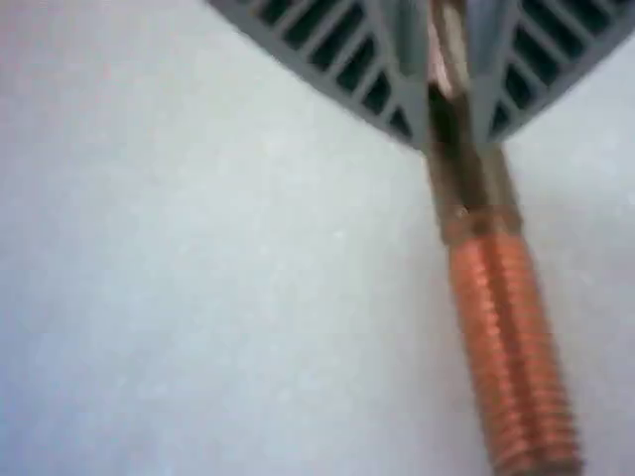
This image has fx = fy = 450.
Camera-to-point (546, 179) range?
=> Roughly 12.0 centimeters.
Range to point (605, 240)?
=> Roughly 13.2 centimeters.
please estimate depth for point (42, 347)
=> Roughly 16.6 centimeters.
What's the straight distance from point (626, 311) over to point (272, 283)?
=> Roughly 11.8 centimeters.
Compute the depth of point (626, 311) in camera coordinates.
=> Roughly 15.0 centimeters.
